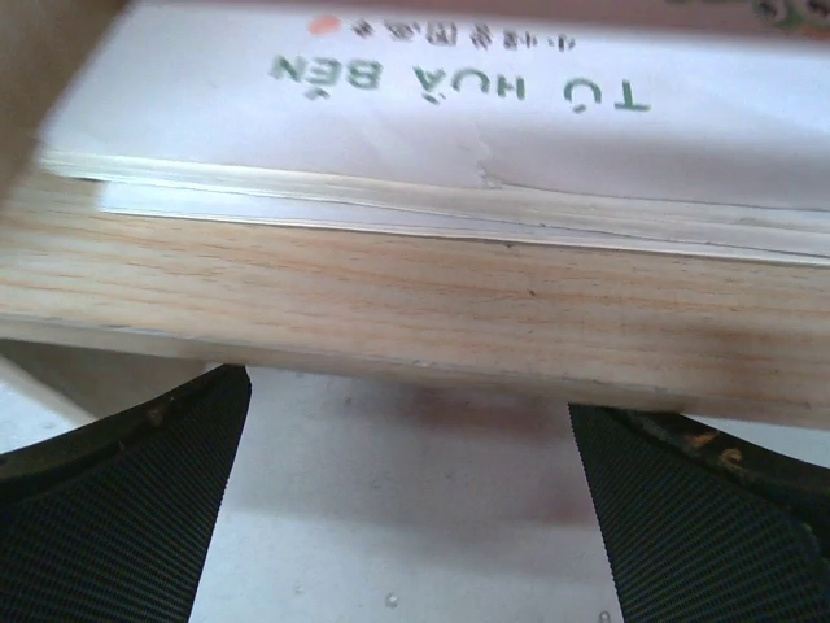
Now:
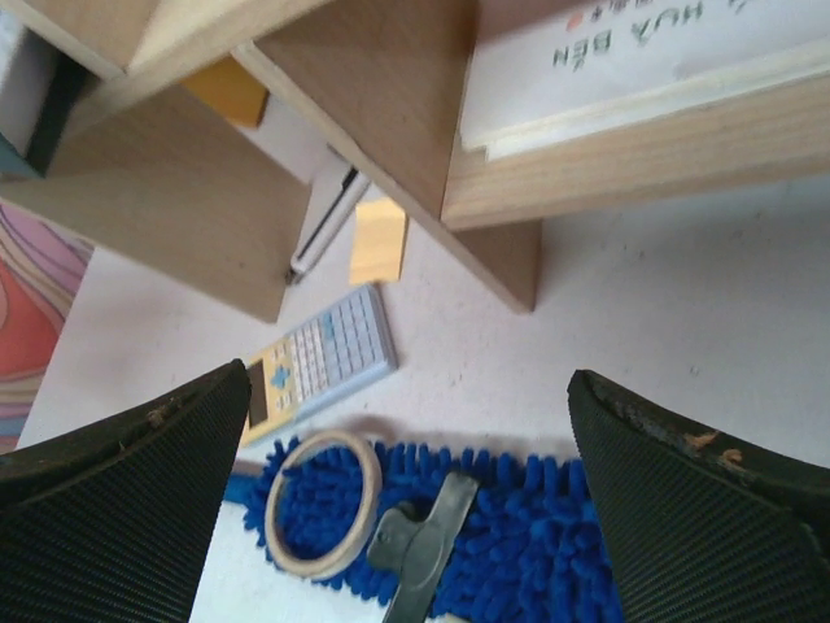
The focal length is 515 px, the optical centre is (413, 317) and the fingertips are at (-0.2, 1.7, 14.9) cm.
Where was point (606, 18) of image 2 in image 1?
[377, 42]
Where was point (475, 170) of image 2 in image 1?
[64, 221]
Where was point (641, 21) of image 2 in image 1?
[430, 69]
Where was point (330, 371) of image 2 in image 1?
out of view
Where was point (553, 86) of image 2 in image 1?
[264, 114]
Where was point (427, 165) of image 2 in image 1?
out of view
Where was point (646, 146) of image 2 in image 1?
[406, 283]
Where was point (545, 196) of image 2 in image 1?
[198, 323]
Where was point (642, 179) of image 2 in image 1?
[388, 346]
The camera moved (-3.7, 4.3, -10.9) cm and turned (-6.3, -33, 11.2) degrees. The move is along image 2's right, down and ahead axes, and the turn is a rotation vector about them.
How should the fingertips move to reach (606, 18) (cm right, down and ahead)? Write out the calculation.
Match in image 1: (377, 42)
Lens distortion: small
Without the rotation = (377, 42) rotated by (6.3, 33, -11.2) degrees = (631, -90)
Disparity in y = -90 - 18 = -108 px
Pixels from centre = -90 - 317 = -407 px
Depth = (focal length * move down - pixels from centre * move ahead) / disparity = (515 * 4.3 - (-407) * (-10.9)) / (-108) = (2214.5 - 4436.3) / (-108) = -2221.8 / (-108) = 20.6 cm
Right of the camera: about 7.8 cm
Down from the camera: about -12.1 cm
From the fingertips = (right, down, depth) - fingertips = (7.8, -12.1, 20.6) - (-0.2, 1.7, 14.9) = (8.0, -13.8, 5.7) cm
If I closed now, would that point be between the fingertips? no
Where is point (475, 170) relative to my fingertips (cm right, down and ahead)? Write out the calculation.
Match in image 1: (64, 221)
Lens distortion: small
Without the rotation = (64, 221) rotated by (6.3, 33, -11.2) degrees = (384, 215)
Disparity in x = 384 - 475 = -91 px
Pixels from centre = 384 - 413 = -29 px
Depth = (focal length * move right - pixels from centre * move ahead) / disparity = (515 * (-3.7) - (-29) * (-10.9)) / (-91) = (-1905.5 - 316.1) / (-91) = -2221.6 / (-91) = 24.4 cm
Right of the camera = (x - centre x) * depth / focal length = (475 - 413) * 24.4 / 515 = 2.9 cm
Down from the camera = (y - centre y) * depth / focal length = (170 - 317) * 24.4 / 515 = -7.0 cm
From the fingertips = (right, down, depth) - fingertips = (2.9, -7.0, 24.4) - (-0.2, 1.7, 14.9) = (3.1, -8.7, 9.5) cm
If I closed now, would that point be between the fingertips? no
